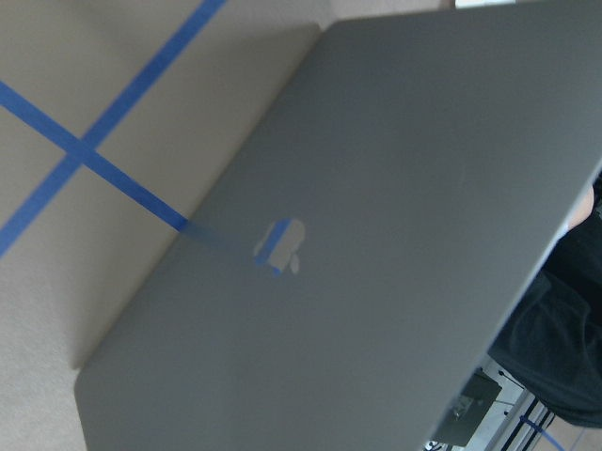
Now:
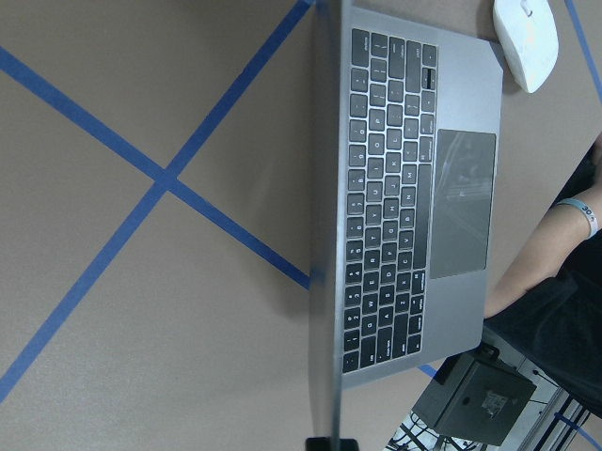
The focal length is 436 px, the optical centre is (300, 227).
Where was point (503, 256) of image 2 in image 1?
hidden
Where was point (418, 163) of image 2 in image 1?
hidden
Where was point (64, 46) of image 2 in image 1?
out of view
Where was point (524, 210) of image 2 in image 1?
hidden
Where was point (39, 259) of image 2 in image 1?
out of view
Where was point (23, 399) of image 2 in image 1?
out of view
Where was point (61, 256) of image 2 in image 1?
out of view
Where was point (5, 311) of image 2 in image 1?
out of view
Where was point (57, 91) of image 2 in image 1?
out of view
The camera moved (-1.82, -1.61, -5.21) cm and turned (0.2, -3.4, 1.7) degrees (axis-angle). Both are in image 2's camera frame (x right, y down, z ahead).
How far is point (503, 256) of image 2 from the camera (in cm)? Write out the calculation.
Same point in image 1: hidden, so can't triangulate
Depth ≈ 51.5 cm
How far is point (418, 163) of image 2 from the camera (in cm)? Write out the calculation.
Same point in image 1: hidden, so can't triangulate
Depth ≈ 35.2 cm
